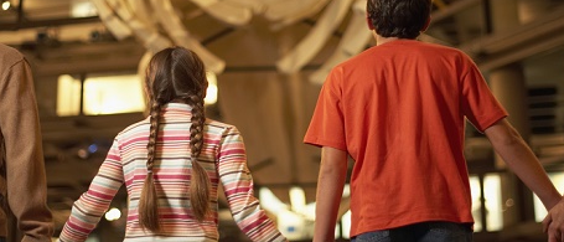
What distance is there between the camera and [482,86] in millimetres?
2633

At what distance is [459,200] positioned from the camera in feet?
8.13

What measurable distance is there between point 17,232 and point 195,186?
7199 mm

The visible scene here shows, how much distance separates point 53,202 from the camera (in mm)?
9857

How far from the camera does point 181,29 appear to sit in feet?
19.3

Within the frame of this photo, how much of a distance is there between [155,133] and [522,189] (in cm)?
780

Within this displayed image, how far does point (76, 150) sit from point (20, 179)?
7790 millimetres

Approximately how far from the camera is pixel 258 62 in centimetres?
762

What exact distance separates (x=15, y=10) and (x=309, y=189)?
3393 millimetres

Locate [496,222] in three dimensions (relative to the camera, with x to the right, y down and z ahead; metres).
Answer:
(1.87, 0.88, 10.00)

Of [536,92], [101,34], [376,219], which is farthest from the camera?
[536,92]

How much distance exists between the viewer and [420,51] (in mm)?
2644

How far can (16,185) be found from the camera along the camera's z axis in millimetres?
2604

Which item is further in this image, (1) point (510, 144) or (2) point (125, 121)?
(2) point (125, 121)

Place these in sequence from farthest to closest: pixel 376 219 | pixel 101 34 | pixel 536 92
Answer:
pixel 536 92
pixel 101 34
pixel 376 219

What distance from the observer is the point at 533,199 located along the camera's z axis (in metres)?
10.1

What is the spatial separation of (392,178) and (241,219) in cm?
41

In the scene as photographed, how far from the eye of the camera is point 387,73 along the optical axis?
263cm

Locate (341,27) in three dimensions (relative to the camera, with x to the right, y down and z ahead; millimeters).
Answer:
(401, -626, 7754)

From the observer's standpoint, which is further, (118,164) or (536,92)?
(536,92)

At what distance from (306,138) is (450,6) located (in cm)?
852

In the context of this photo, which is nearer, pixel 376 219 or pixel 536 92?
pixel 376 219

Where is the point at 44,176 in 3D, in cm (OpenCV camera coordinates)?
(-55, 13, 266)
